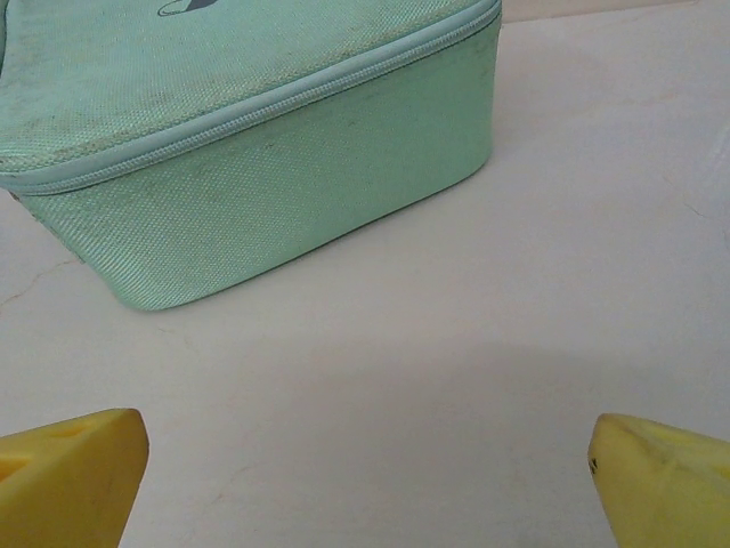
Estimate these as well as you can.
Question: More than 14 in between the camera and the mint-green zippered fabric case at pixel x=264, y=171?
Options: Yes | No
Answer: No

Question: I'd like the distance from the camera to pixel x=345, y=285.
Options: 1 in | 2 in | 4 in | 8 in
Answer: 8 in

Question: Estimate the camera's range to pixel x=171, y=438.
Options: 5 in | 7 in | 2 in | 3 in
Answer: 7 in

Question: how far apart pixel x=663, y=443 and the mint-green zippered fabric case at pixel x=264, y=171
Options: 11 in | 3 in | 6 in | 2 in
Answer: 6 in

